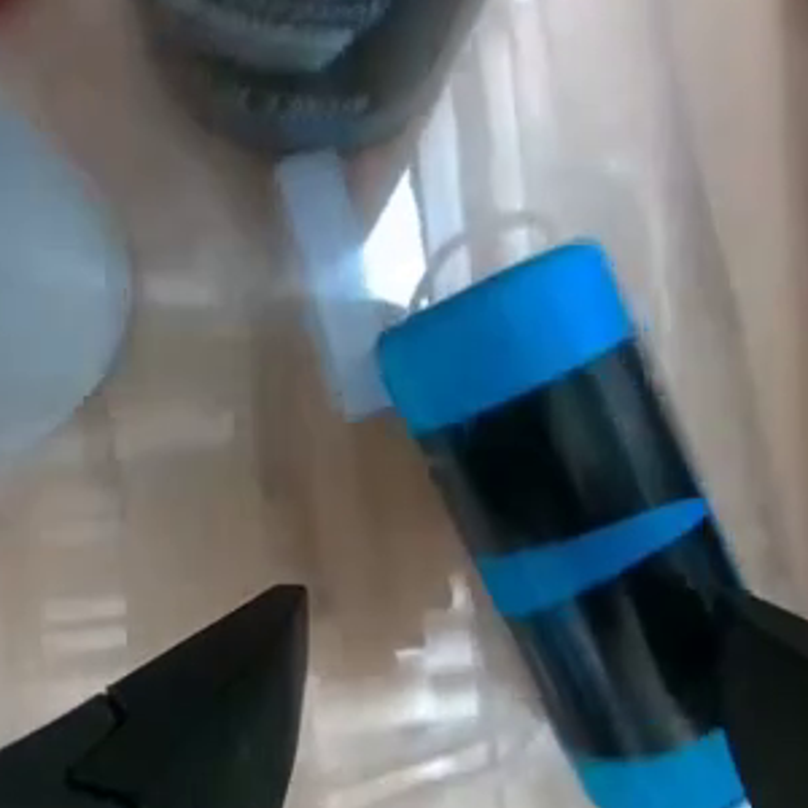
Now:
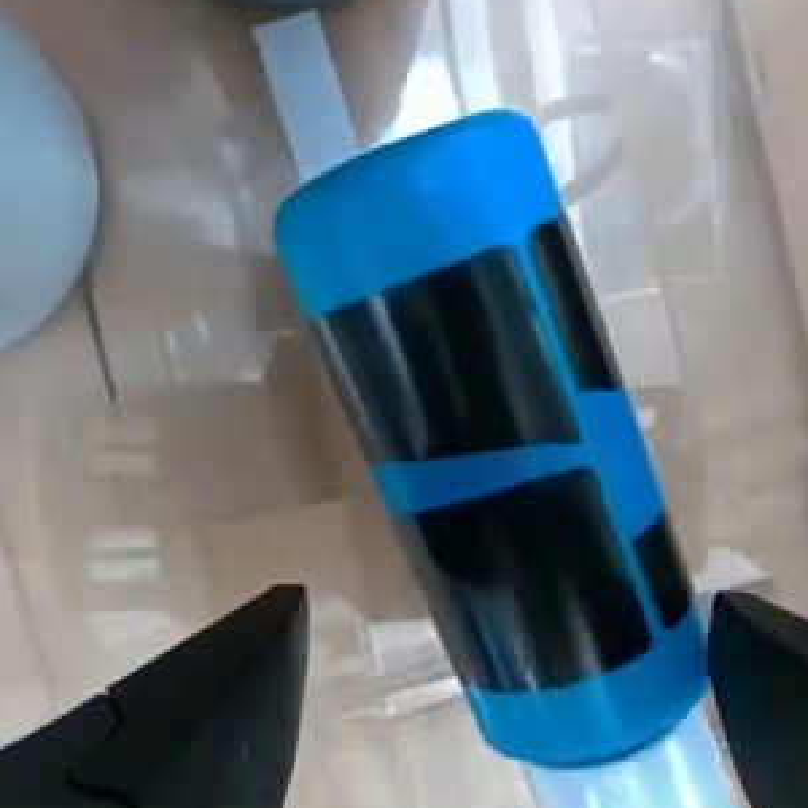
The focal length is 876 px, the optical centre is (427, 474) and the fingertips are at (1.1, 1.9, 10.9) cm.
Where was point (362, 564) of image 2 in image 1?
[342, 640]
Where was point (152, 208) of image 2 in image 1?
[169, 319]
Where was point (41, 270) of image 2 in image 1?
[66, 381]
